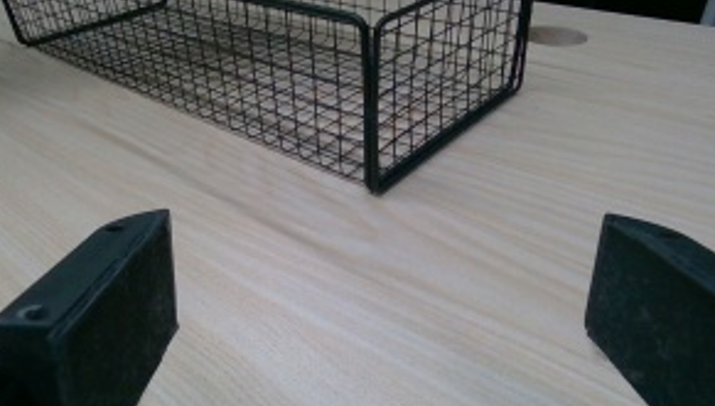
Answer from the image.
**Question:** How much distance separates the camera from the spot at (654, 340)? In cm, please. A rough figure will do.
**Answer:** 8

**Question:** Is the spot at (534, 367) or is the spot at (706, 210) the farther one from the camera?
**Answer:** spot at (706, 210)

**Question:** dist the spot at (534, 367) to the spot at (325, 60)? In cm, please. A rough figure will do.
**Answer:** 27

**Question:** How much farther off is the spot at (325, 60) than the spot at (286, 134)? In cm, please. A rough figure will do.
**Answer:** 9

**Question:** Compute the depth of the spot at (497, 252) in camera coordinates. In cm, please. A rough figure will do.
**Answer:** 21

**Question:** How far does the spot at (654, 340) sit from the spot at (490, 114)? In cm, please. A rough figure will do.
**Answer:** 24

**Question:** depth from camera for the spot at (490, 114)
In cm, please. A rough figure will do.
**Answer:** 31

**Question:** Say how far the spot at (706, 210) is from the spot at (497, 252). In cm, please. A rough figure will do.
**Answer:** 9

